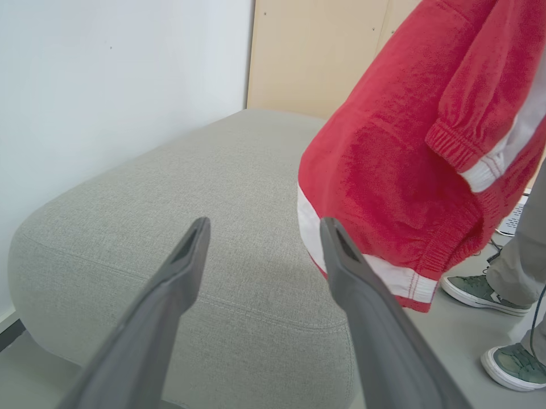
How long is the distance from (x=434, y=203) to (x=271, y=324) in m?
0.220

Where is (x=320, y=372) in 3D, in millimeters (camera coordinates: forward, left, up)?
(318, -57, -200)

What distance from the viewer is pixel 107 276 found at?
346 mm

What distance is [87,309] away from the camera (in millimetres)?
355

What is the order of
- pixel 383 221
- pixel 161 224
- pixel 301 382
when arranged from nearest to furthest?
1. pixel 383 221
2. pixel 301 382
3. pixel 161 224

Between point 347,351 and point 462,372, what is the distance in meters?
0.523

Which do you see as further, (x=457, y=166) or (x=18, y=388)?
(x=18, y=388)

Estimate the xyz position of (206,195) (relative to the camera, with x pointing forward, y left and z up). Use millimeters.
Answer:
(474, 114, 16)

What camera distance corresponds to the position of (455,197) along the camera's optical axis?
20.2 cm

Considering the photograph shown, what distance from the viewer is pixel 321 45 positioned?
1176mm

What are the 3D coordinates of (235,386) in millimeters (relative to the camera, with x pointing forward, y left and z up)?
(335, 47, -231)

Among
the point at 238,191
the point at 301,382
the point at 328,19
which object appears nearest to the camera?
the point at 301,382

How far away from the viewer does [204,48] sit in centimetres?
93.2

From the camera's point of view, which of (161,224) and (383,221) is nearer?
(383,221)

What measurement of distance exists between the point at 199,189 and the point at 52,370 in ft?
1.497

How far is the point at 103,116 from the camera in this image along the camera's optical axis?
2.070 ft

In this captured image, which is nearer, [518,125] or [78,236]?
[518,125]

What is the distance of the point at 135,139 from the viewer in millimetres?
748

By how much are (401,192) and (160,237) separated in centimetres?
30.8

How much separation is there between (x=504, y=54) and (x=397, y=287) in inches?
6.71

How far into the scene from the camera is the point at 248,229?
420 mm

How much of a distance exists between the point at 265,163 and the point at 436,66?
1.517ft

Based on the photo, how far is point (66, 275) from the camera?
0.354 metres
